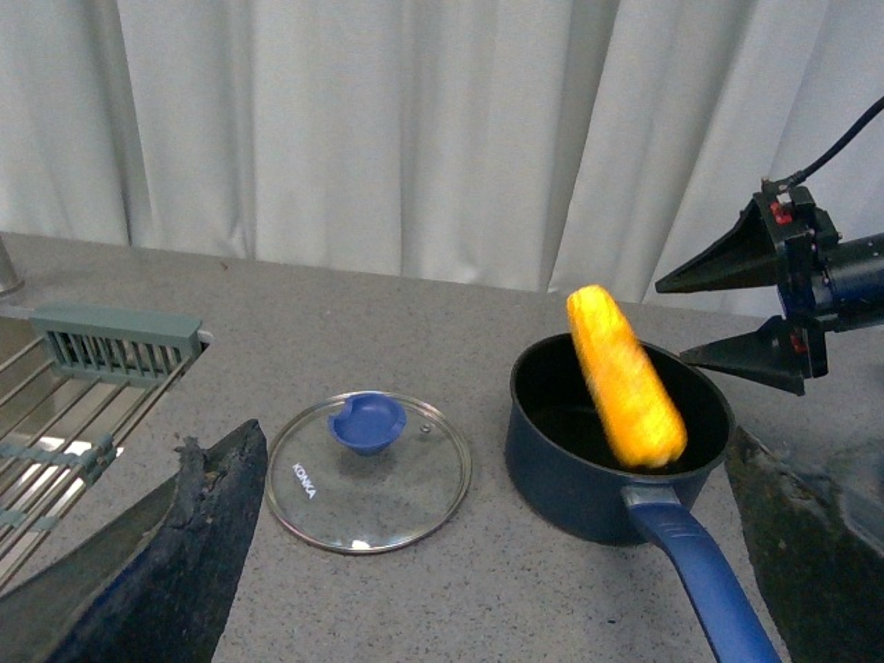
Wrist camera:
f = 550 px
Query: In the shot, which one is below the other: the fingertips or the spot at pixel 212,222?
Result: The fingertips
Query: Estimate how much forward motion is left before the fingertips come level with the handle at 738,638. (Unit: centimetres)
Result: 6.8 cm
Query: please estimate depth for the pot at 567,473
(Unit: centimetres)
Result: 38.0 cm
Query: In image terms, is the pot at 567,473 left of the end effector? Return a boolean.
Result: False
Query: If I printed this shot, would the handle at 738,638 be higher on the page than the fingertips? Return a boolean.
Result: False
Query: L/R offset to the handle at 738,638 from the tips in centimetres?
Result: Right by 12.5 cm
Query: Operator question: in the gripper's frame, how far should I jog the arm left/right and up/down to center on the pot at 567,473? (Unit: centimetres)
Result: Right by 7.7 cm, then down by 20.2 cm
